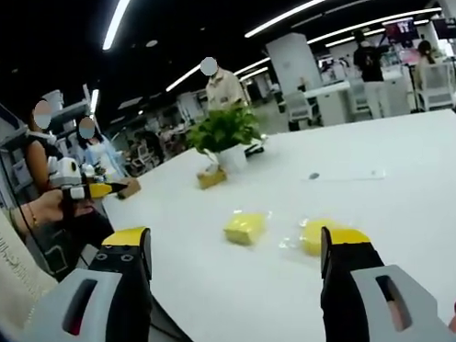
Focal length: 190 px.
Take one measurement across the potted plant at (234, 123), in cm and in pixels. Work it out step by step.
Real size ≈ 27.7 cm
Edge pixels: (214, 152), (246, 107)
Size in the image = √((246 − 214)² + (152 − 107)²) = 55 px
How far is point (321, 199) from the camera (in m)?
0.50
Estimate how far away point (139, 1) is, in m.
1.91
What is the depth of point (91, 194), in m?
0.30
